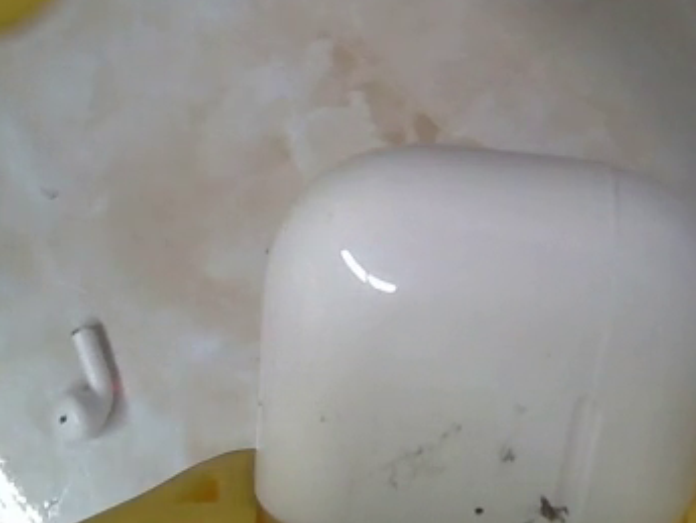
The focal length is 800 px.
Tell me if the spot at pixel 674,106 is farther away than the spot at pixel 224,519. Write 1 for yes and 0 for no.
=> 1
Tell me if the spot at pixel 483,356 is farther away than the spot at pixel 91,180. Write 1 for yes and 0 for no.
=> 0
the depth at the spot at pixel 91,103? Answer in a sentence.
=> Seen from the camera, the spot at pixel 91,103 lies at a depth of 269 millimetres.
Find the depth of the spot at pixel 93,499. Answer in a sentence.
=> In camera coordinates, the spot at pixel 93,499 has a depth of 249 millimetres.
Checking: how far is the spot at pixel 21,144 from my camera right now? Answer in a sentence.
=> The range from the camera to the spot at pixel 21,144 is 269 millimetres.
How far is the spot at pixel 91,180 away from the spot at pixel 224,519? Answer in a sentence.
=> The distance from the spot at pixel 91,180 to the spot at pixel 224,519 is 205 millimetres.
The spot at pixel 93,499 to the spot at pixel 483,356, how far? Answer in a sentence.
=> A string stretched from the spot at pixel 93,499 to the spot at pixel 483,356 would measure 211 millimetres.
